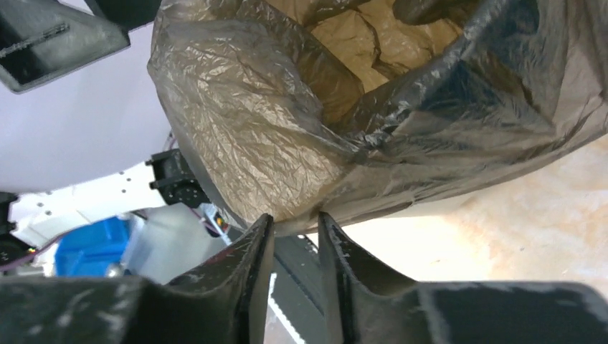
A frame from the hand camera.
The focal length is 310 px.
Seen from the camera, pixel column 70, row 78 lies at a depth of 60.7 cm.
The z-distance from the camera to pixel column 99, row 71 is 63.2 cm.
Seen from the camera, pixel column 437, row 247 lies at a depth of 34.9 cm.
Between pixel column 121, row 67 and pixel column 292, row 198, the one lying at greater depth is pixel column 121, row 67.
